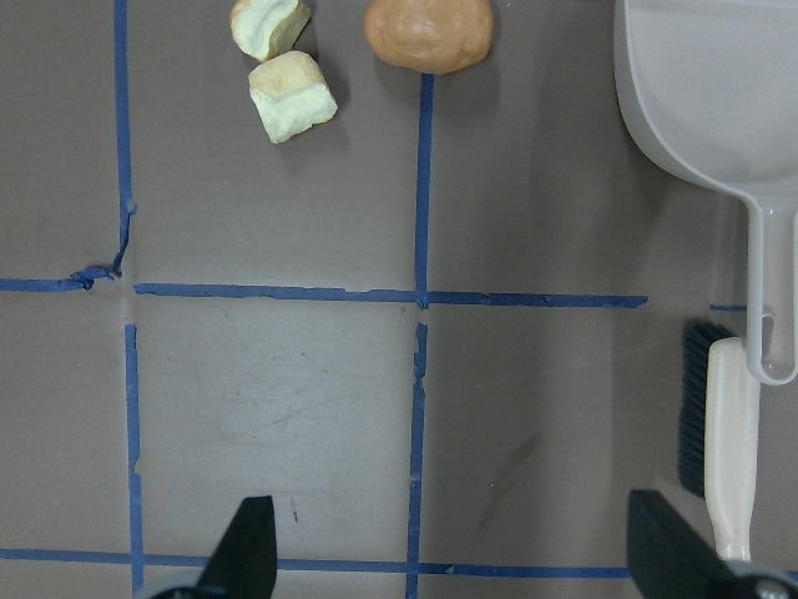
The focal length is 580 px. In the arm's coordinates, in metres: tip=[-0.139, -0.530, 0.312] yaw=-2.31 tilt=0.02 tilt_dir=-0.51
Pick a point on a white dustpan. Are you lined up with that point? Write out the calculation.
White dustpan: pixel (705, 68)
Where the gripper would land: (422, 335)
Offset right in the picture ~ 0.225 m
Offset up in the picture ~ 0.206 m
Picture right, in the arm's axes = (cos(yaw), sin(yaw)) = (cos(-2.31), sin(-2.31)) = (-0.674, -0.739)
Picture up, in the arm's axes = (-sin(yaw), cos(yaw)) = (0.739, -0.674)
Move = offset right * picture right + offset up * picture up = 0.225 * (-0.674, -0.739) + 0.206 * (0.739, -0.674) = (0.001, -0.305) m
New position = tip + move = (-0.139, -0.530) + (0.001, -0.305) = (-0.138, -0.835) m
Length of the move = sqrt(0.001**2 + (-0.305)**2) = 0.305 m
Lined up (within 0.02 m)? 0.305 >= 0.02, so no
